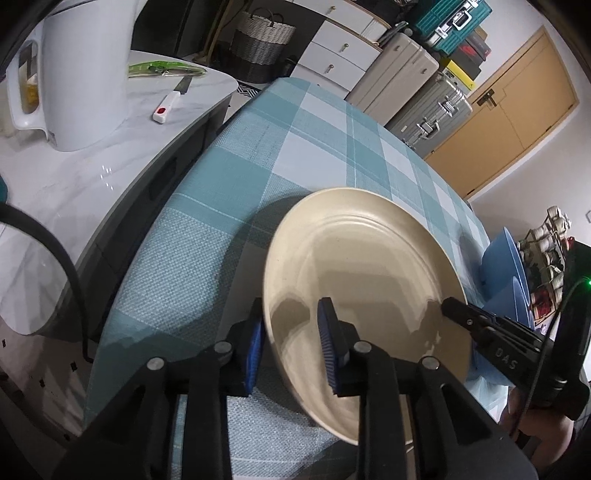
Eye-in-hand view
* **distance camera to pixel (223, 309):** 12.0 centimetres
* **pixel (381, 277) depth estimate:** 17.8 centimetres
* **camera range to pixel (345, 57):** 87.2 centimetres
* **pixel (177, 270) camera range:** 11.6 centimetres
